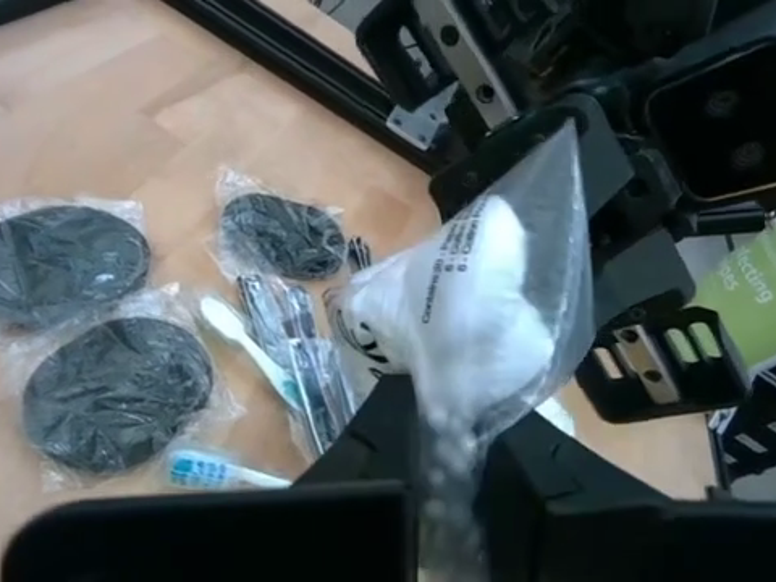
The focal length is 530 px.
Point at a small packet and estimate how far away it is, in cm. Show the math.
Position in the image: (280, 236)
Edges: (218, 223), (343, 237)
Span in pixels = sqrt((343 - 218)^2 + (237 - 223)^2) = 126 px
True span: about 9.5 cm
Depth = focal length * true span / span in pixels = 530 * 9.5 / 126 = 40.0 cm
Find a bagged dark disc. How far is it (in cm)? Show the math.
Position in the image: (115, 395)
Edges: (51, 457), (180, 328)
Span in pixels = sqrt((180 - 51)^2 + (457 - 328)^2) = 182 px
True span: about 9.1 cm
Depth = focal length * true span / span in pixels = 530 * 9.1 / 182 = 26.5 cm
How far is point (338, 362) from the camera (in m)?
0.34
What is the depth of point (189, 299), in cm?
32.7
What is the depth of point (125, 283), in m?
0.31
